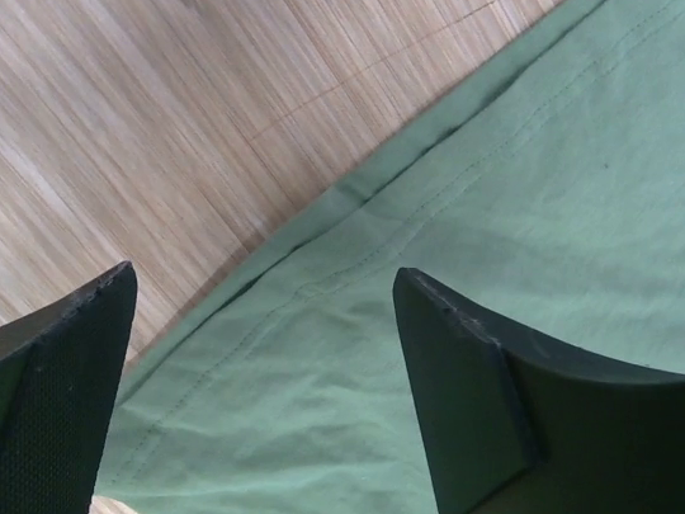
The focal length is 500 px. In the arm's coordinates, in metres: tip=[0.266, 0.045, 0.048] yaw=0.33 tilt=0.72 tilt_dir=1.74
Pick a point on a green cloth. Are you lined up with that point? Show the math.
Green cloth: pixel (530, 191)
Spot straight below the gripper: (256, 251)
Offset right in the image ≈ 0.109 m
Offset up in the image ≈ 0.022 m
Image right, in the arm's axes = (cos(yaw), sin(yaw)) = (cos(0.33), sin(0.33)) = (0.946, 0.324)
Image up, in the arm's axes = (-sin(yaw), cos(yaw)) = (-0.324, 0.946)
Move = offset right × image right + offset up × image up = 0.109 × (0.946, 0.324) + 0.022 × (-0.324, 0.946) = (0.096, 0.056) m
Goal = tip + move = (0.266, 0.045) + (0.096, 0.056) = (0.362, 0.101) m
Length of the move = √(0.096² + 0.056²) = 0.111 m
Lined up (within 0.02 m)? 0.111 ≥ 0.02, so no
